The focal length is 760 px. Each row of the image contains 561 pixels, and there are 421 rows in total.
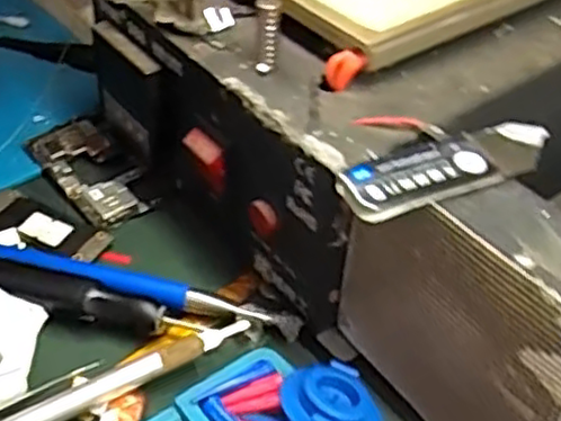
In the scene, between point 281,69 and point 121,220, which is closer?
point 281,69

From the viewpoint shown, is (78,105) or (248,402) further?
(78,105)

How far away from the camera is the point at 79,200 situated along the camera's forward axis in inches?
12.96

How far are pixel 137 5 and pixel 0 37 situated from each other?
0.167 meters

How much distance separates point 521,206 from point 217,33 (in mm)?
125

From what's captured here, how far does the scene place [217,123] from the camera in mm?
271

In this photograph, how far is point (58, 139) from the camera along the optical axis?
1.165ft

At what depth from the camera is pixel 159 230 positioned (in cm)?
32.8

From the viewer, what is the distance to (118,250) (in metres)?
0.315

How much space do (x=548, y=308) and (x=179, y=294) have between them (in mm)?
139

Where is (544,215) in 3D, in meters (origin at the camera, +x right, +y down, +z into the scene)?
(0.070, 0.001, 0.211)

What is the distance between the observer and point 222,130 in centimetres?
27.1

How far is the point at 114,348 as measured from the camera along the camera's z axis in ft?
0.911

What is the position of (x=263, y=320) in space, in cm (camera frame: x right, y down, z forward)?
(-0.7, 4.0, 28.3)

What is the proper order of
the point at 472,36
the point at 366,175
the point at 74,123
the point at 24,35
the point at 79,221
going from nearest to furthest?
the point at 366,175, the point at 472,36, the point at 79,221, the point at 74,123, the point at 24,35

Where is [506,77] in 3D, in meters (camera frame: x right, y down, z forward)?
(0.077, -0.046, 0.266)

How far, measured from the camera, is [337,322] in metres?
0.275

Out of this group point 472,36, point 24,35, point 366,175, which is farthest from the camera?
point 24,35

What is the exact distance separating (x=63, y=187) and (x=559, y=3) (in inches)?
8.63

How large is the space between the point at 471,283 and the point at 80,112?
23.3cm

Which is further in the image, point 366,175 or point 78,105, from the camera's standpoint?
point 78,105

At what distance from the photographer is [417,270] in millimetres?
226

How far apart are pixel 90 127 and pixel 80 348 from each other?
128 mm
